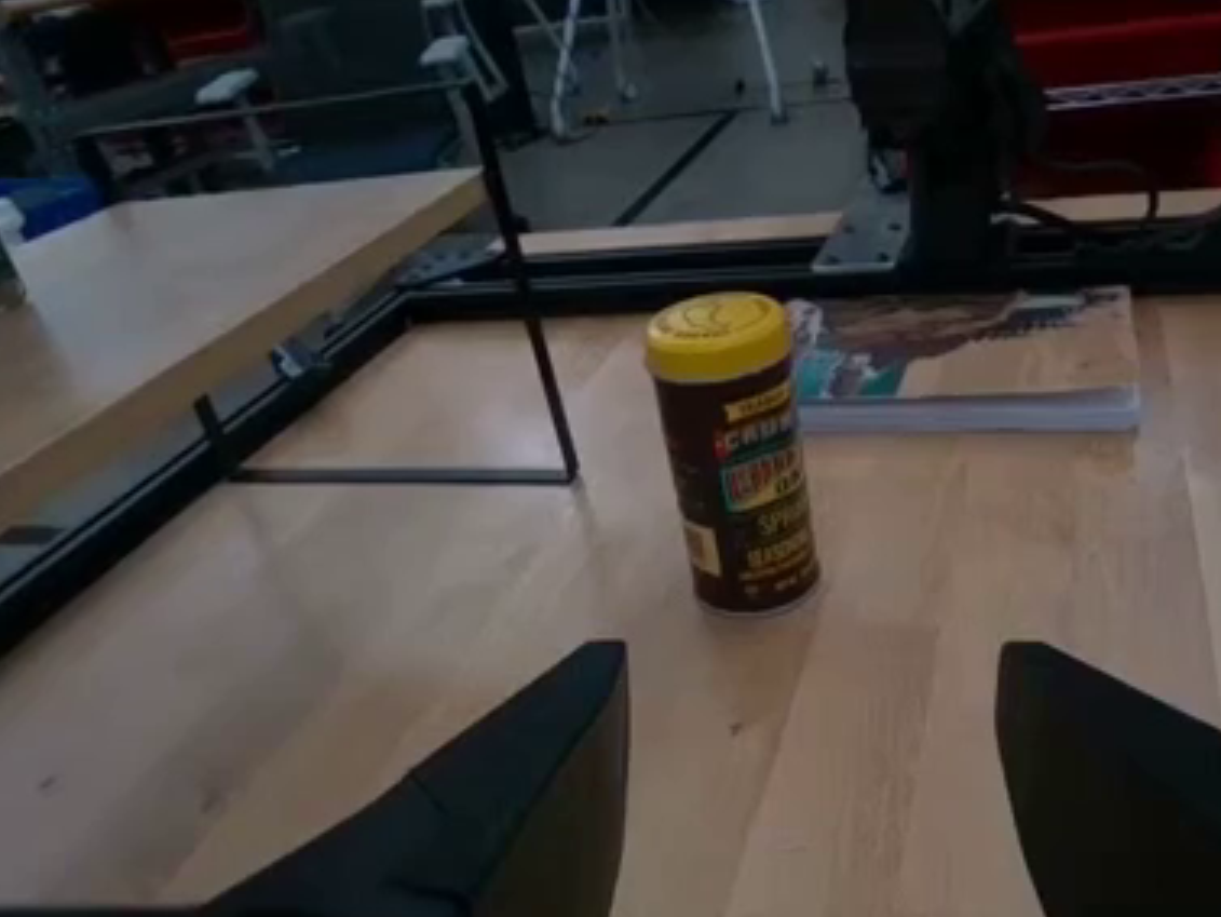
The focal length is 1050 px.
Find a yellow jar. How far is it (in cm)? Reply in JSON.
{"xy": [736, 448], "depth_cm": 35.4}
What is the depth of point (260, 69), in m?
3.201
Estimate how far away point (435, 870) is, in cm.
6.1
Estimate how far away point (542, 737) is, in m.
0.081
